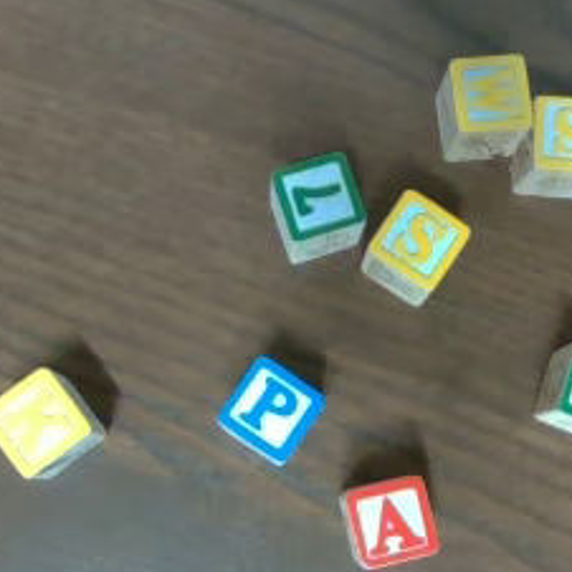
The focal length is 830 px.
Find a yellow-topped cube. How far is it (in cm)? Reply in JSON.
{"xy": [484, 99], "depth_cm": 32.1}
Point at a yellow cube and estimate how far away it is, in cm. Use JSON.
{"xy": [416, 244], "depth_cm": 31.4}
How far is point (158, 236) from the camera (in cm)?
34.0
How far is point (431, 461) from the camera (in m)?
0.336
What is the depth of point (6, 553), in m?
0.323
